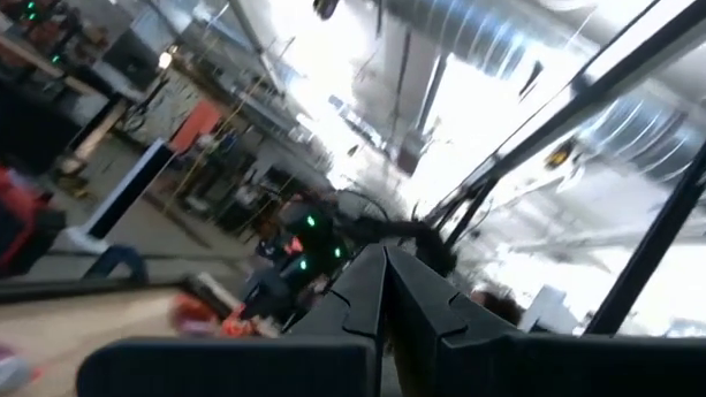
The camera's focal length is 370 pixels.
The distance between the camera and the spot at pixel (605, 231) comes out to 3.4 m.
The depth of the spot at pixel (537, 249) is 4.3 m.
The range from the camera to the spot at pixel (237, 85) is 4.9 m.
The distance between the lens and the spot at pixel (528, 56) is 2.1 m.
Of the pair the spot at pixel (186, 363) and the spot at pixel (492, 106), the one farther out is the spot at pixel (492, 106).
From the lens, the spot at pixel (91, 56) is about 3.8 m away.
